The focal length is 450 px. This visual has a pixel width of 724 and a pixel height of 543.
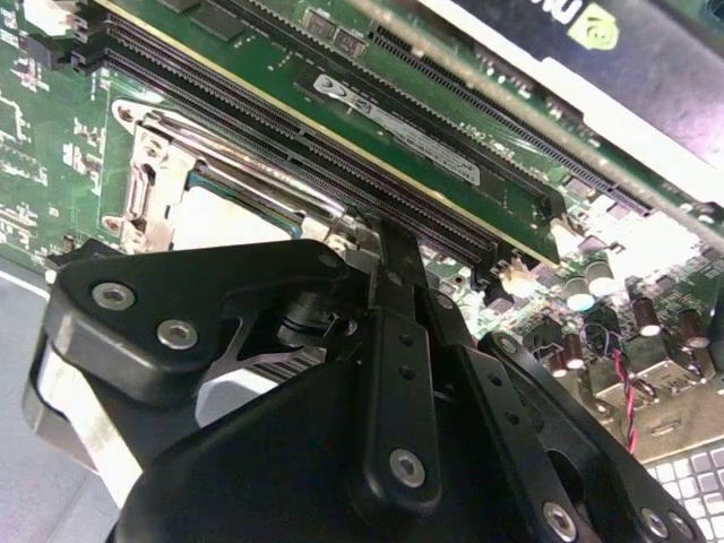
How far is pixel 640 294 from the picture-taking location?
153 millimetres

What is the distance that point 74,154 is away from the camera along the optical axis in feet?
0.535

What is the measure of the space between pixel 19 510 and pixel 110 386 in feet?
0.508

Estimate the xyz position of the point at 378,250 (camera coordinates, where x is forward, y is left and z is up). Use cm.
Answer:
(14.2, -0.6, 0.6)

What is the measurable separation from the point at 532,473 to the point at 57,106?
176mm

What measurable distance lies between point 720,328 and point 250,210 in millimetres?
166

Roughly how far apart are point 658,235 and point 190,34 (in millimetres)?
141

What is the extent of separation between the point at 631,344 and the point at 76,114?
0.704 feet

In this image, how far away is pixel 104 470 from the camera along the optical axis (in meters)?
0.068

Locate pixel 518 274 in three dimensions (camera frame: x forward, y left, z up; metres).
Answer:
(0.137, -0.049, -0.002)

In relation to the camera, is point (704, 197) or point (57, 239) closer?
point (704, 197)

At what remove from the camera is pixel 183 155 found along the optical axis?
0.477ft

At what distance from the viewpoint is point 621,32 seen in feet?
0.145

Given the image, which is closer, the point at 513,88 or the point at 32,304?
the point at 513,88

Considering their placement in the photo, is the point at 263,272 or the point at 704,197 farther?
the point at 263,272

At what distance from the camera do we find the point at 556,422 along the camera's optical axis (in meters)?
0.099

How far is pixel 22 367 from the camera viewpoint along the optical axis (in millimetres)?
197

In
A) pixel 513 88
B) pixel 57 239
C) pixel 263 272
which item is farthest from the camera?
pixel 57 239

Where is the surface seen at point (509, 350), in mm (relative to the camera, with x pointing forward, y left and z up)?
(115, -39, -21)

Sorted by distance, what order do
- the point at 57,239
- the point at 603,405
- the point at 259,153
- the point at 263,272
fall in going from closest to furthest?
the point at 263,272, the point at 259,153, the point at 603,405, the point at 57,239

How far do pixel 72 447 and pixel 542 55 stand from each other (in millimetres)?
94

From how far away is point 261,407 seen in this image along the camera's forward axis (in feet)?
0.228

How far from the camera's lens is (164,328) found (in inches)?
2.76
